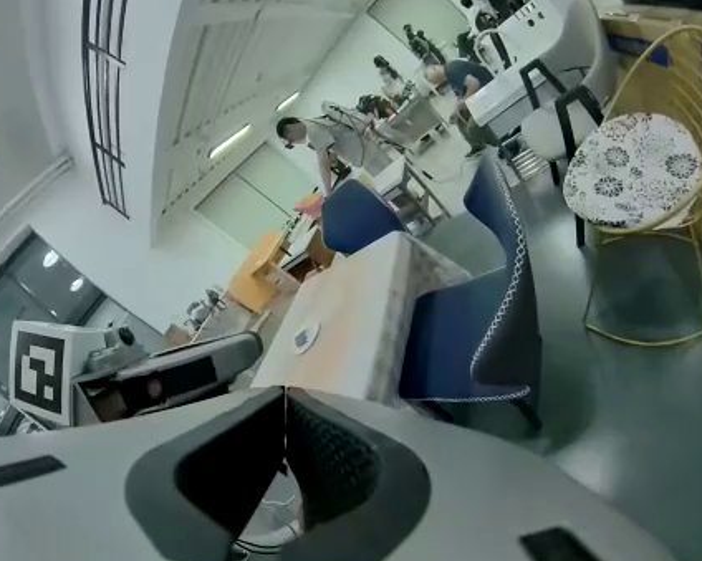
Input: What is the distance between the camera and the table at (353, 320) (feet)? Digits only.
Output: 2.4
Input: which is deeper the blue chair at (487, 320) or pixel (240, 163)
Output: pixel (240, 163)
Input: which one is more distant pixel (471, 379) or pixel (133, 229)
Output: pixel (133, 229)
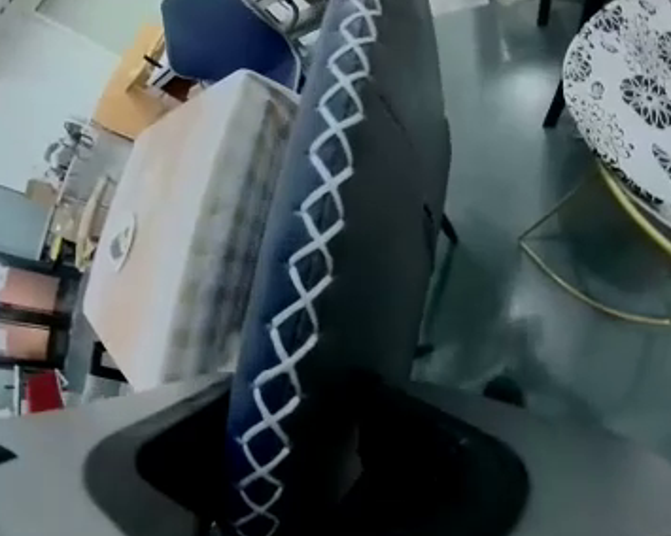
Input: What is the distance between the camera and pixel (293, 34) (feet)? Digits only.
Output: 4.1
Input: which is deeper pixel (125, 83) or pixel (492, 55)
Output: pixel (125, 83)
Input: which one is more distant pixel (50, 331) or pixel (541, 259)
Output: pixel (50, 331)
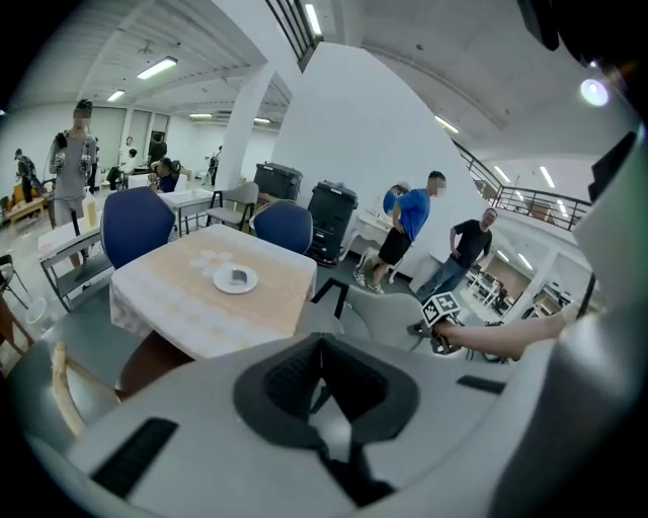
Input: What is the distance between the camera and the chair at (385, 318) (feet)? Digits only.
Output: 2.0
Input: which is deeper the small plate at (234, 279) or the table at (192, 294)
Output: small plate
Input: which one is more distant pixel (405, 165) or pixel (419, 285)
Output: pixel (419, 285)
